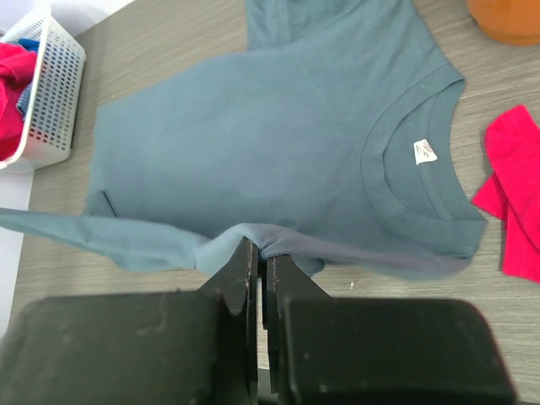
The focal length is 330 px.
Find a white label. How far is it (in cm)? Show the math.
Pixel: (424, 153)
Edge pixels: (421, 140), (427, 161)
Size in pixels = sqrt((427 - 421)**2 + (161 - 140)**2) = 22 px
Actual size ~ 2.3 cm
Distance = focal length * actual size / size in pixels = 330 * 2.3 / 22 = 34.5 cm
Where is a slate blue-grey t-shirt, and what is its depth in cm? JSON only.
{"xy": [300, 143], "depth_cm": 42.6}
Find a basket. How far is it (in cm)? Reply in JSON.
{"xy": [47, 131], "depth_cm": 64.7}
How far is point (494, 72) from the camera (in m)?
0.333
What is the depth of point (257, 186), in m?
0.445
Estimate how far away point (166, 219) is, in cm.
52.0
